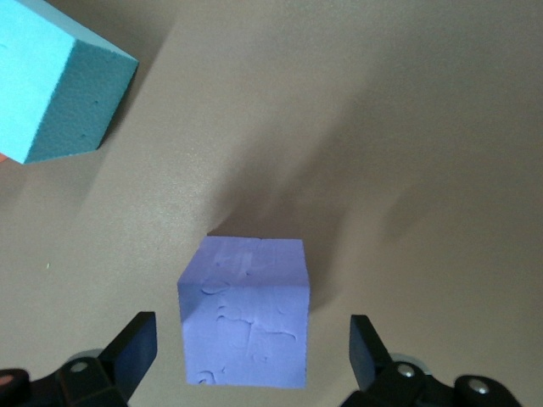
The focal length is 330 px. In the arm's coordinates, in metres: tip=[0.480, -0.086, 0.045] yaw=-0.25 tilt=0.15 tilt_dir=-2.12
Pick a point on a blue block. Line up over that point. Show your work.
Blue block: at (64, 78)
Going straight down, the gripper lands at: (253, 331)
Gap right in the picture ≈ -0.073 m
Gap up in the picture ≈ 0.121 m
Picture right, in the arm's axes = (cos(yaw), sin(yaw)) = (cos(-0.25), sin(-0.25)) = (0.969, -0.247)
Picture up, in the arm's axes = (-sin(yaw), cos(yaw)) = (0.247, 0.969)
Move = gap right × picture right + gap up × picture up = -0.073 × (0.969, -0.247) + 0.121 × (0.247, 0.969) = (-0.041, 0.135) m
Target = tip + move = (0.480, -0.086) + (-0.041, 0.135) = (0.439, 0.049) m
Distance to move = √((-0.041)² + 0.135²) = 0.141 m
Already lined up (within 0.02 m)? 0.141 ≥ 0.02, so no
